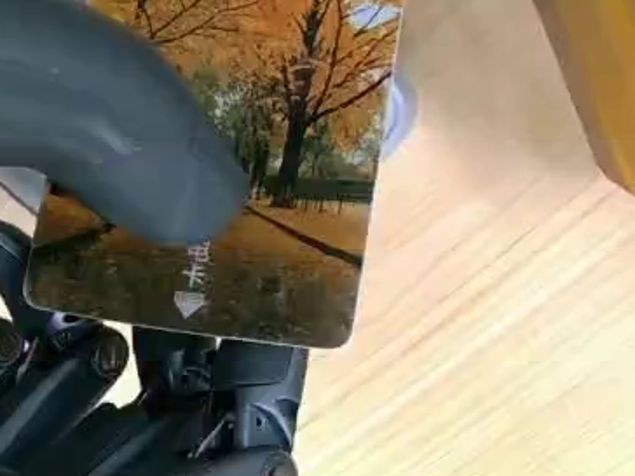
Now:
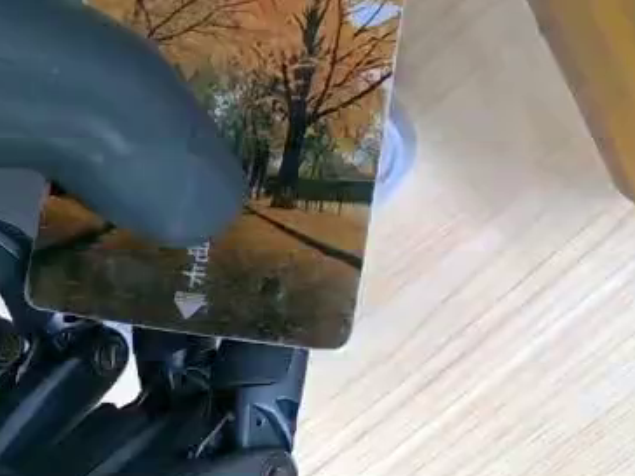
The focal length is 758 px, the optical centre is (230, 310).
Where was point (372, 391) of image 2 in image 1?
[358, 351]
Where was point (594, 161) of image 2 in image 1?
[577, 138]
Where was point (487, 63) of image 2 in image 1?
[484, 36]
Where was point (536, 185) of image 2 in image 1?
[523, 158]
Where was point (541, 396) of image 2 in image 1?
[516, 366]
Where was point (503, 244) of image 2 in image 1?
[489, 214]
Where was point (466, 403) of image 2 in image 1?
[446, 369]
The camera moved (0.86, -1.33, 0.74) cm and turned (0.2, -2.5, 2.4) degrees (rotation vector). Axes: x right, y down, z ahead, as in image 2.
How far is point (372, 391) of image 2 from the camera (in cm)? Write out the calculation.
Match in image 1: (358, 351)
Lens distortion: small
Without the rotation = (358, 351) rotated by (-0.2, 2.5, -2.4) degrees = (394, 348)
Disparity in y = 348 - 391 = -43 px
Pixels from centre = 348 - 310 = 38 px
Depth = (focal length * move down - pixels from centre * move ahead) / disparity = (758 * (-1.33) - 38 * 0.74) / (-43) = (-1008.14 - 28.12) / (-43) = -1036.26 / (-43) = 24.1 cm
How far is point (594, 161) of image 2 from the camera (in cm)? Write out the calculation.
Match in image 1: (577, 138)
Lens distortion: small
Without the rotation = (577, 138) rotated by (-0.2, 2.5, -2.4) degrees = (610, 122)
Disparity in y = 122 - 161 = -39 px
Pixels from centre = 122 - 310 = -188 px
Depth = (focal length * move down - pixels from centre * move ahead) / disparity = (758 * (-1.33) - (-188) * 0.74) / (-39) = (-1008.14 - (-139.12)) / (-39) = -869.02 / (-39) = 22.3 cm
